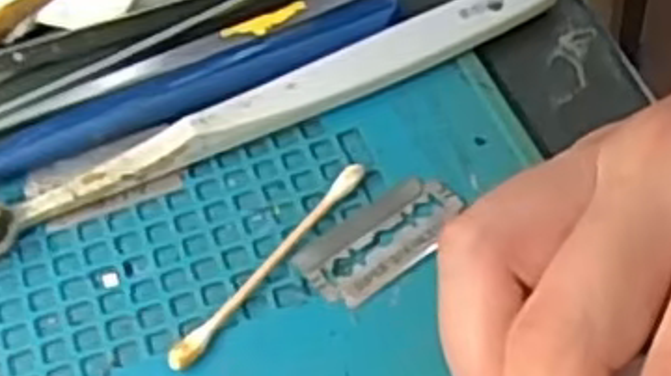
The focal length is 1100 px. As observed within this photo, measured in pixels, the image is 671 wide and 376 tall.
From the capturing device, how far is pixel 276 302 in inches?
10.47

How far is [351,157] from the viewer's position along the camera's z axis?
29.2 cm

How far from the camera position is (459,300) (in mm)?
216

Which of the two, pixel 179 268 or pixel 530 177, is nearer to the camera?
pixel 530 177

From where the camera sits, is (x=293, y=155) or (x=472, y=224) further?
(x=293, y=155)

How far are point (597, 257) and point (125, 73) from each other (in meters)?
0.16

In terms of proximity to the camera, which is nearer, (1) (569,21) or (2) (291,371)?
(2) (291,371)

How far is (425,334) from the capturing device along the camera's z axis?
0.836 feet

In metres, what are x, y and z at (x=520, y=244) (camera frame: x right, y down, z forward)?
(0.037, 0.011, 0.216)

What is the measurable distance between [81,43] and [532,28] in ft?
0.42

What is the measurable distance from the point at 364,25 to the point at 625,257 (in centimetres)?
13.0

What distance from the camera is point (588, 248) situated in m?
0.20

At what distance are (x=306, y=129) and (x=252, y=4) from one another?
0.159 feet

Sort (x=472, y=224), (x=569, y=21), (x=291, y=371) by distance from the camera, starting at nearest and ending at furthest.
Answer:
(x=472, y=224)
(x=291, y=371)
(x=569, y=21)

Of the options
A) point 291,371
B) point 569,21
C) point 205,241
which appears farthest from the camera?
point 569,21

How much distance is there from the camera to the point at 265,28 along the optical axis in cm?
32.1

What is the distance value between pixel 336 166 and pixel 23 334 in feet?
0.29

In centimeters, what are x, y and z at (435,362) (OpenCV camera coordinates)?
(2.3, 4.0, 25.0)

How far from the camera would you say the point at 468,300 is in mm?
214

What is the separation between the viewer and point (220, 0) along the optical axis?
0.32 meters

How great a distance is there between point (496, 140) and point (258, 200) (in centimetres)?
6.4

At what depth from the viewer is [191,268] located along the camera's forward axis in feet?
0.90

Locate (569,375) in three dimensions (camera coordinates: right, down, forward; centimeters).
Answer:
(4.2, 3.4, 19.6)
